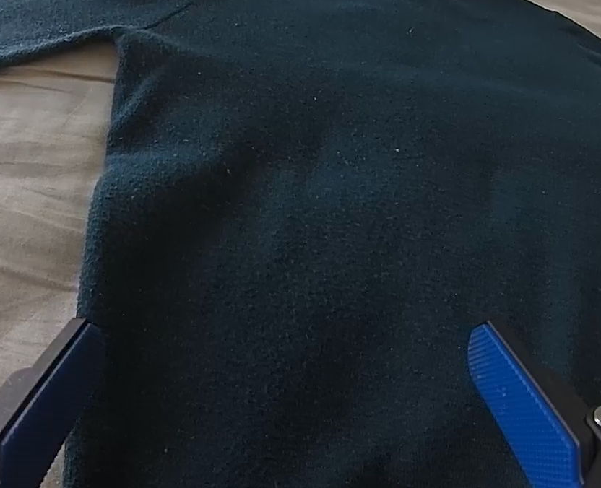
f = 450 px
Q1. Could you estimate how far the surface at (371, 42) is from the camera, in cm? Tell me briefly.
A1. The surface at (371, 42) appears at a camera distance of 28.3 cm.

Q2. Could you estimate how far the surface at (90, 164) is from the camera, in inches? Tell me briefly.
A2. The estimated depth of the surface at (90, 164) from the camera is 7.9 in.

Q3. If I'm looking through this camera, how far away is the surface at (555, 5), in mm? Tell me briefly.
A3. The surface at (555, 5) sits 427 mm from the camera.

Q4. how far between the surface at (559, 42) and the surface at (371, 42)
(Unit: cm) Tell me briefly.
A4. The surface at (371, 42) lies at a distance from the surface at (559, 42) of about 24.2 cm.

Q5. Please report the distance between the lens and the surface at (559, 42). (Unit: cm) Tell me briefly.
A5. The surface at (559, 42) sits 36.5 cm from the camera.

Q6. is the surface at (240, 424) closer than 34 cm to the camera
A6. yes

